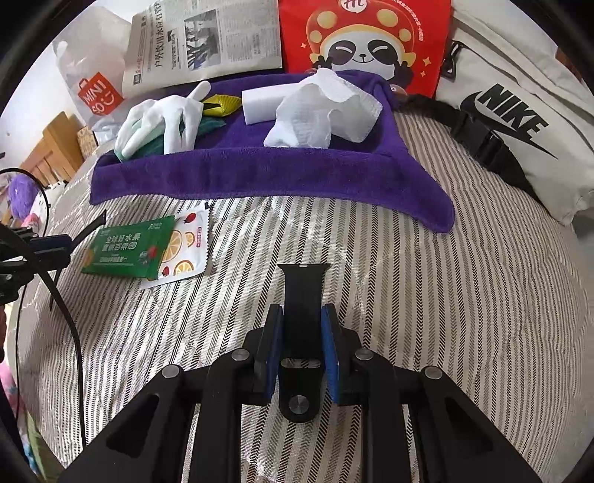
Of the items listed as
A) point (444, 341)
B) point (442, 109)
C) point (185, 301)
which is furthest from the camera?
point (442, 109)

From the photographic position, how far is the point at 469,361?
10.0 centimetres

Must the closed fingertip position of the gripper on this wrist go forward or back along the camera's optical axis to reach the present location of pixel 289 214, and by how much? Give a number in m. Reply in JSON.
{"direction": "forward", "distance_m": 0.033}

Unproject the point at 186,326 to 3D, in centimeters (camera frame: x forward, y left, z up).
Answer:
(12.5, 7.2, -4.6)

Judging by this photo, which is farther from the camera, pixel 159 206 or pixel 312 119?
pixel 159 206

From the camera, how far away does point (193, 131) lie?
0.193 metres

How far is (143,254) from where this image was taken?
14.7cm

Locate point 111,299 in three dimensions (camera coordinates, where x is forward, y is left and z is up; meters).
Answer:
(0.136, 0.155, -0.038)

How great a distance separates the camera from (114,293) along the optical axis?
138 mm

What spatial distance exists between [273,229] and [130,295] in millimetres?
123

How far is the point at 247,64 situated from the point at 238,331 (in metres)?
0.349

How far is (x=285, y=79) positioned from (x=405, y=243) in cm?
27.2

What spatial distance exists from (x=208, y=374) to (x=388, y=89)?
32.5cm

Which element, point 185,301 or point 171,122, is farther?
point 171,122

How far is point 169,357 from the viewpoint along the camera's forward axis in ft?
0.370

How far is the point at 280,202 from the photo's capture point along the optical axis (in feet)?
0.551

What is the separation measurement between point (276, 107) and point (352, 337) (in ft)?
0.770

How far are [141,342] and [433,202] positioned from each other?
22.4cm

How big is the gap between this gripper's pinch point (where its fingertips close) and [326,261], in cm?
3.6

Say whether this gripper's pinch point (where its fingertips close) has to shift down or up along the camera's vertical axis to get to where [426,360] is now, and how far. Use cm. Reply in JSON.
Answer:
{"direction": "down", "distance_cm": 2.4}

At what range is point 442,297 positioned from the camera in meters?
0.123

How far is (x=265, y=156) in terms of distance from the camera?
149 mm

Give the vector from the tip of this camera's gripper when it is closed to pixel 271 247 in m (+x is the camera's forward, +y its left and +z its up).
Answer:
(0.020, 0.021, 0.040)

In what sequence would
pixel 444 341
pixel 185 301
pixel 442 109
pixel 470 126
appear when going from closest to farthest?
pixel 444 341
pixel 185 301
pixel 470 126
pixel 442 109

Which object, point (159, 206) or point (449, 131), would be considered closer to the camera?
point (159, 206)

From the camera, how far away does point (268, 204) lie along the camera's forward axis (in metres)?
0.169

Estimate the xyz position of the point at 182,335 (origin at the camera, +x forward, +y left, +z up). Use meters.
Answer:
(0.122, 0.074, -0.052)
